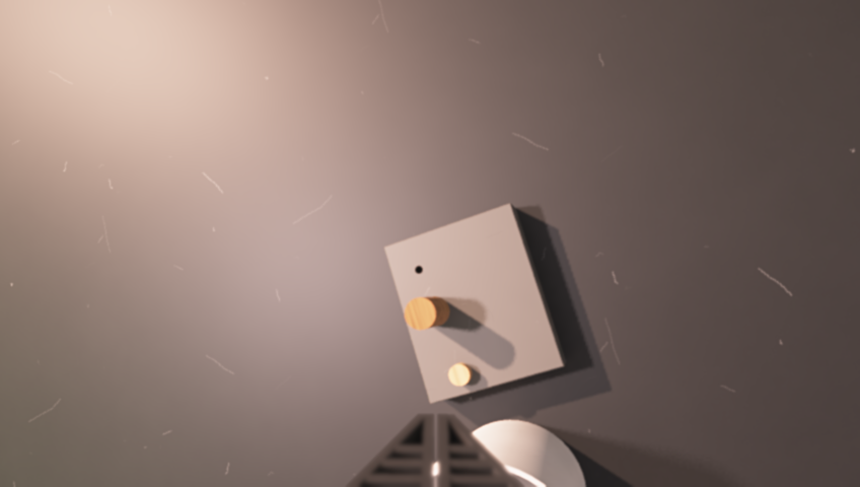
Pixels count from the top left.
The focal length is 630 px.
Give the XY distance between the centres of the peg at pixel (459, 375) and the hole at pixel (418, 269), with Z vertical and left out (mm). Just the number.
56
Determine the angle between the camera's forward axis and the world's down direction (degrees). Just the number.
15
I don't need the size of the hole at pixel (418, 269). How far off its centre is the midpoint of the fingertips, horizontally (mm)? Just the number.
68
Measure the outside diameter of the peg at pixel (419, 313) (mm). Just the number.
15
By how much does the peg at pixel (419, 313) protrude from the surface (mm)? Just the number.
29
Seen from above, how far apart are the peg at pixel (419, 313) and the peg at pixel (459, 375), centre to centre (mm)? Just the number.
34
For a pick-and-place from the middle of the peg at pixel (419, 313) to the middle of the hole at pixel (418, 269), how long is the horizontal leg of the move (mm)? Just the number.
23
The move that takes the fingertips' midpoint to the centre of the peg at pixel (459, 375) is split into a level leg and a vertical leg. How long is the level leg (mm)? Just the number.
38
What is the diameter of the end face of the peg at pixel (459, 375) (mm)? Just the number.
10
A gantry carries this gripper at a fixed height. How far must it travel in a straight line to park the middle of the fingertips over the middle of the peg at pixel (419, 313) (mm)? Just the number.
51
